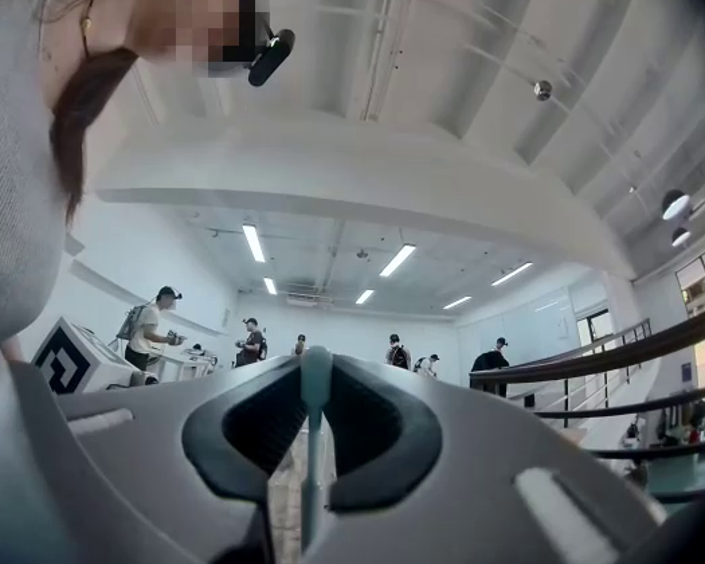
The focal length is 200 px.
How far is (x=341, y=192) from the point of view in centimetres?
131.8

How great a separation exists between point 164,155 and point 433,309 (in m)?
7.04

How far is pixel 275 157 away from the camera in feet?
4.27

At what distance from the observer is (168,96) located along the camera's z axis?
40.39 inches

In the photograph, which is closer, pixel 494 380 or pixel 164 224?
pixel 494 380

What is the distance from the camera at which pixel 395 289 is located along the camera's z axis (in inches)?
244.52

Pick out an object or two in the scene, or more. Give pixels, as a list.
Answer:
- toothbrush (313,472)

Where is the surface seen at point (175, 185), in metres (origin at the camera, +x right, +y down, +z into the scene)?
(-1.286, -0.685, 1.041)

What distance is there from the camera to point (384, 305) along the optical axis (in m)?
6.20

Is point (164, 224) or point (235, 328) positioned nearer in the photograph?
point (164, 224)

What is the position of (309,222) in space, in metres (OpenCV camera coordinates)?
(-0.730, -1.028, 3.321)

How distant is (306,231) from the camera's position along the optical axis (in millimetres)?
3560

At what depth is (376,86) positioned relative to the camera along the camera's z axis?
135.1cm

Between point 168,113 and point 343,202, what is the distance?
228.8 cm

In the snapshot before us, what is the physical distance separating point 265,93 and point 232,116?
403mm

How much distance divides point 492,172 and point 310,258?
11.972 ft

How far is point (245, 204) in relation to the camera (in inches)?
49.98
